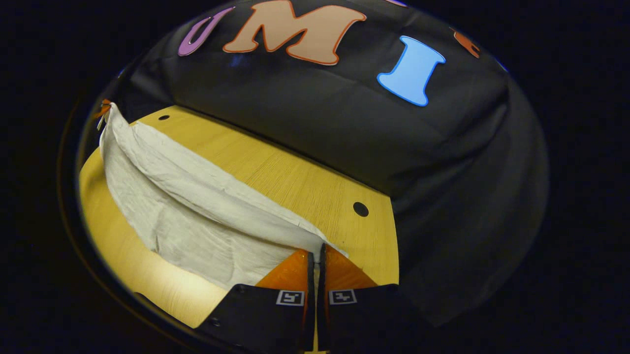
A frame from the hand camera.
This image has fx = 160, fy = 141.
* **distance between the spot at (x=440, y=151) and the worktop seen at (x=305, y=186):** 49 cm.
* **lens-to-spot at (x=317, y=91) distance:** 39 cm.
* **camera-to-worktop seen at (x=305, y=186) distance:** 44 cm.
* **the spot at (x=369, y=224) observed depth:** 42 cm.
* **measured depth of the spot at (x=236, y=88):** 41 cm.
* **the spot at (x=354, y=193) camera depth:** 51 cm.
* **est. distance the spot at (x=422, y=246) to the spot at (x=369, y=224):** 49 cm.
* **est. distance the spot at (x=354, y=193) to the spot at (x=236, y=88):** 59 cm.
